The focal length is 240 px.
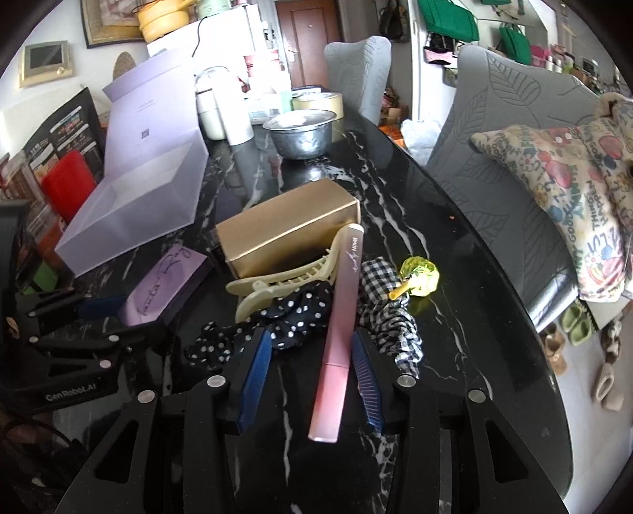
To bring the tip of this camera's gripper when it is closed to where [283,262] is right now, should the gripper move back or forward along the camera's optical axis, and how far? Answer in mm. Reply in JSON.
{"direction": "forward", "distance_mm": 42}

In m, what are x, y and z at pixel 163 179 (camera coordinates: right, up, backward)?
(-0.263, 0.162, -0.356)

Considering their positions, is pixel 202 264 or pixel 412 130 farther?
pixel 412 130

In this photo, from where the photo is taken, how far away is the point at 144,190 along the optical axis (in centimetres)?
34.7

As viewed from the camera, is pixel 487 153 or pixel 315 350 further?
pixel 487 153

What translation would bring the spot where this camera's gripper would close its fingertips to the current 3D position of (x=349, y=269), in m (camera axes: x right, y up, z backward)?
(0.023, 0.037, -0.019)

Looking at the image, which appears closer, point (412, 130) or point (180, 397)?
point (180, 397)

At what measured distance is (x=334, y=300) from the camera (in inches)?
5.41

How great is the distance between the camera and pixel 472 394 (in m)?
0.063

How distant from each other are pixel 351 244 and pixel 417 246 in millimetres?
66

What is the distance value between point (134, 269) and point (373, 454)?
0.275 m

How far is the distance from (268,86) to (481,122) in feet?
1.389

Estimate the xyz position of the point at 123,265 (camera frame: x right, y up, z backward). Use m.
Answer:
(-0.223, 0.005, -0.227)

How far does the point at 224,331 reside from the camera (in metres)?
0.138

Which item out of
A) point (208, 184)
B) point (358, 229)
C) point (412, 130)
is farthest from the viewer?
point (412, 130)

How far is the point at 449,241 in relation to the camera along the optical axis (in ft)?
0.604

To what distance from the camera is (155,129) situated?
13.20 inches

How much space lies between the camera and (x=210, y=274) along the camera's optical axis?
196mm

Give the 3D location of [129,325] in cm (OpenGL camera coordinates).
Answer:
(-14.5, -4.4, -15.1)

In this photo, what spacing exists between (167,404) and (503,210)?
0.420m

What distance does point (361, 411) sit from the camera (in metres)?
0.116

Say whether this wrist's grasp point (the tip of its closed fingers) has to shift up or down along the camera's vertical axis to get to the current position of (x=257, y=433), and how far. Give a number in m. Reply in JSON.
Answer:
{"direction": "down", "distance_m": 0.057}

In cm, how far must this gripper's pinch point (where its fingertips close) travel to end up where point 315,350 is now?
1.9

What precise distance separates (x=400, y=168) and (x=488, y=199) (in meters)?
0.178

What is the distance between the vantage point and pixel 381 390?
0.239 ft

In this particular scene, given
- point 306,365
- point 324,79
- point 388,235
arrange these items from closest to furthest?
point 306,365 < point 388,235 < point 324,79

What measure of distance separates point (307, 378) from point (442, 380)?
80 mm
